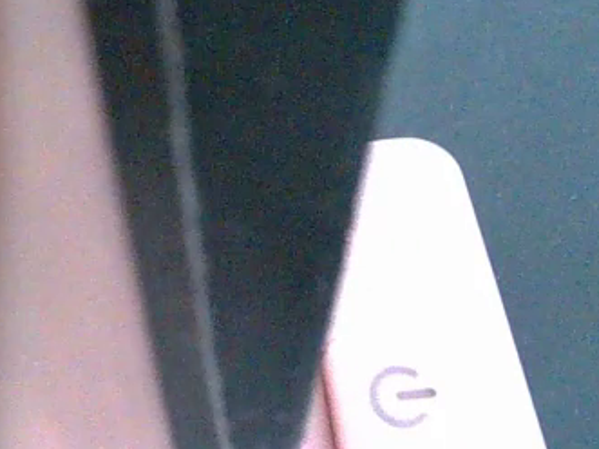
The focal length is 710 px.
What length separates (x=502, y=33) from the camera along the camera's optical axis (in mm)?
217

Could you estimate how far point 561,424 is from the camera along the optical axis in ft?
0.523

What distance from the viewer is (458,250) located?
0.071 meters

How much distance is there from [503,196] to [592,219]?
2.2 cm

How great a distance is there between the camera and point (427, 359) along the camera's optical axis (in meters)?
0.064

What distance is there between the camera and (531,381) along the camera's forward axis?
16.4 cm

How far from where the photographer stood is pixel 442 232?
7.2cm

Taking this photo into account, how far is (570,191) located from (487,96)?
0.034 metres

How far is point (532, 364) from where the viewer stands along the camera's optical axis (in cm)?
16.6

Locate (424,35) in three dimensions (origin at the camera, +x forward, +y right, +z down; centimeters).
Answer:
(21.4, 3.5, -5.4)

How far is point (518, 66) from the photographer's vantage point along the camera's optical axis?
21.1 cm

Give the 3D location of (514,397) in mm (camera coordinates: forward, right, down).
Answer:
(64, 19, 15)

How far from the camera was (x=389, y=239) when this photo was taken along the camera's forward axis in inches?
2.79

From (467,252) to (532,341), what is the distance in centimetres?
10.7

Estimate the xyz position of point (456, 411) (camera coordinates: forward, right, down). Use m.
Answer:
(0.062, 0.013, 0.016)
